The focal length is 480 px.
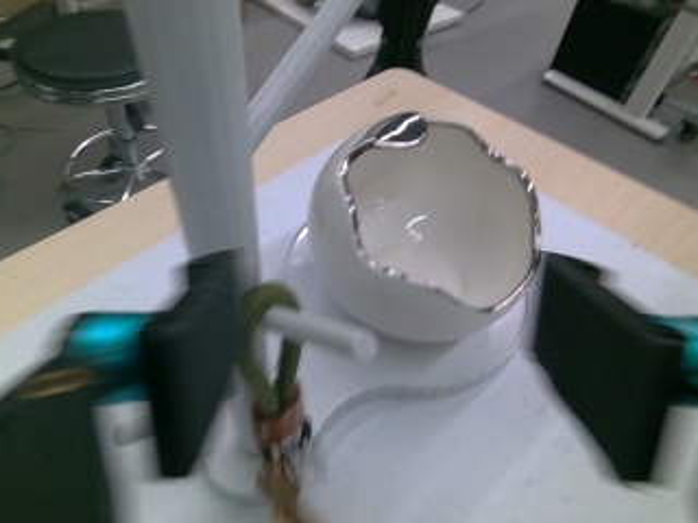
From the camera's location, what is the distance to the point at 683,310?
0.345m

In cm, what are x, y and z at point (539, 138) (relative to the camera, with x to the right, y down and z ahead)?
(20.3, -13.1, 50.7)

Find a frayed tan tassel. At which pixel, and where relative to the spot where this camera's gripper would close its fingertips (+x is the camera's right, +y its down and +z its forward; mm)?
(280,484), offset (-39, 96, 104)

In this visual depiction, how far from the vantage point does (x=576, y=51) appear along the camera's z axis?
5.975 ft

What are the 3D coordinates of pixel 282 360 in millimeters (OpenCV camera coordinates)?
(-23, 35, 165)

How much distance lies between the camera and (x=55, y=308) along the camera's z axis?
301 mm

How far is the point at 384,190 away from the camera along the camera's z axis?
294 millimetres

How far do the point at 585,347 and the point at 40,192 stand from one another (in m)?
1.511

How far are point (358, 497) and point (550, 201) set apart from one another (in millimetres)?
298

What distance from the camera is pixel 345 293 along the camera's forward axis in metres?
0.259

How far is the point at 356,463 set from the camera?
254 mm

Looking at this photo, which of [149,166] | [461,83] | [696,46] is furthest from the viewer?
[461,83]

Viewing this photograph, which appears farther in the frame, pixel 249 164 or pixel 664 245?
pixel 664 245

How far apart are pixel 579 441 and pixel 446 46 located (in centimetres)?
216.1

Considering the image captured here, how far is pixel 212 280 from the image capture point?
84 mm

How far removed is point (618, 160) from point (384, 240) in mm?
1661

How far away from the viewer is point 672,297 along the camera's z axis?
0.352 meters

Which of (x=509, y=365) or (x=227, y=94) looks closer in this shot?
(x=227, y=94)
